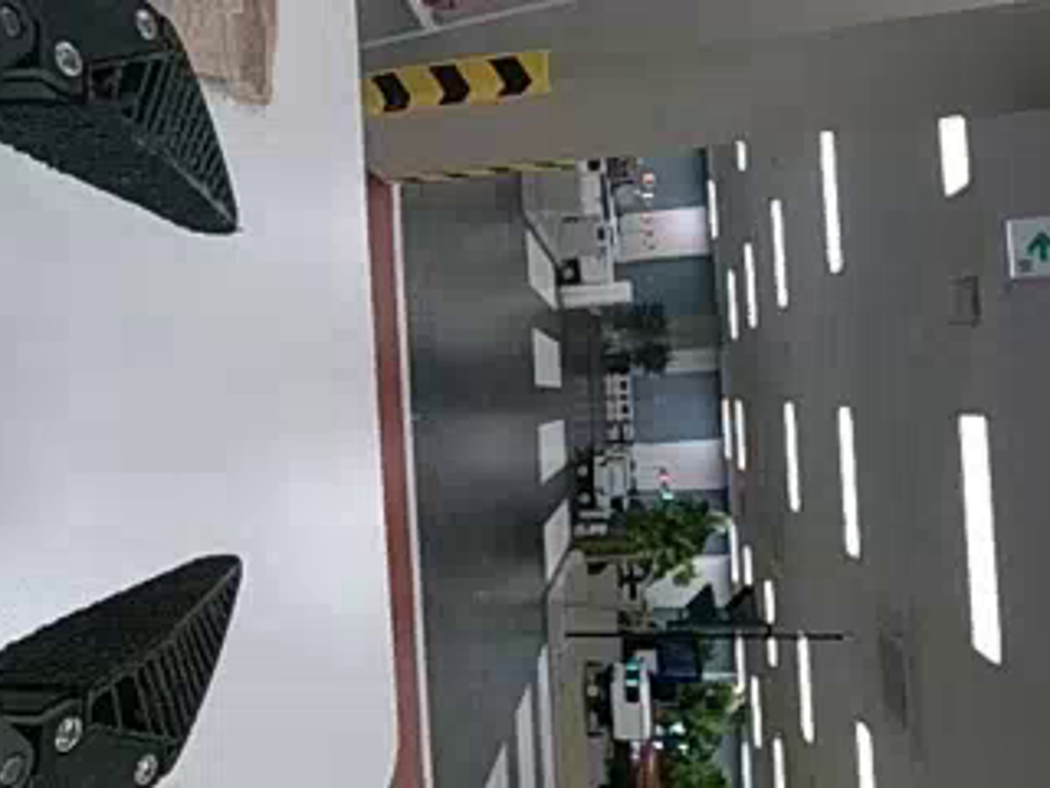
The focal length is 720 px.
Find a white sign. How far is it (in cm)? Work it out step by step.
Location: (1045, 238)
Opposite edges: (1046, 218), (1046, 277)
Apparent size = 277 − 218 = 59 px
True size ≈ 22.2 cm
Depth = focal length × true size / apparent size = 720 × 22.2 / 59 = 270.9 cm
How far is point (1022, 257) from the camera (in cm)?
266.0
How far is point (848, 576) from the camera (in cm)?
626.1
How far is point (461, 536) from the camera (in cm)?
389.7
